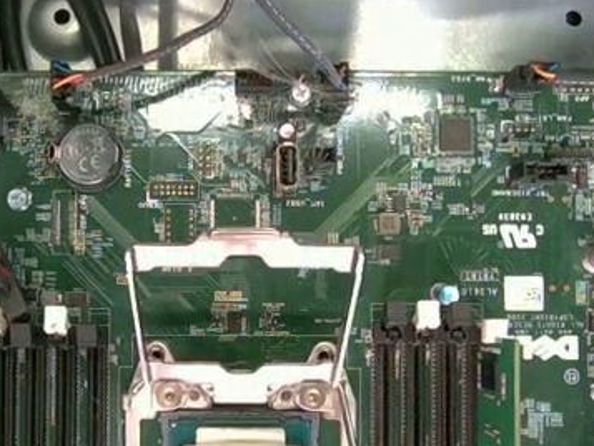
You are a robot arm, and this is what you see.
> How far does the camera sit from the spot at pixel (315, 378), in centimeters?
Roughly 21.2 centimeters.
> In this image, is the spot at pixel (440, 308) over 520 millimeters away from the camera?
no
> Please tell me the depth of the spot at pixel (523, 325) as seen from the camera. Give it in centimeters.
Close to 22.6 centimeters.
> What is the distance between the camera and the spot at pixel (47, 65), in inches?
Estimated at 9.4 inches.
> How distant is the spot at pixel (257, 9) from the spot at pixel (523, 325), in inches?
Estimated: 5.7 inches.
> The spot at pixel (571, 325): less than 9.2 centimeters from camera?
no
